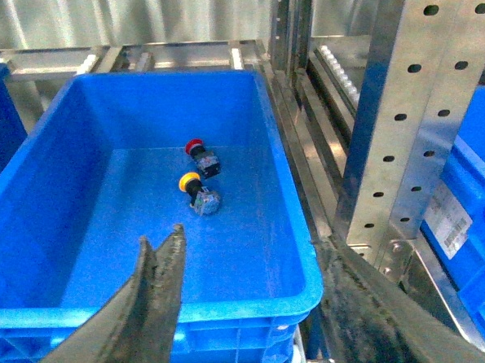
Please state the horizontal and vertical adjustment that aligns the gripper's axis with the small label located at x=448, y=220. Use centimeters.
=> 25.9cm to the right, then 17.6cm down.
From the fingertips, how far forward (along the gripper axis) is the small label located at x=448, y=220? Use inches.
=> Approximately 9.1in.
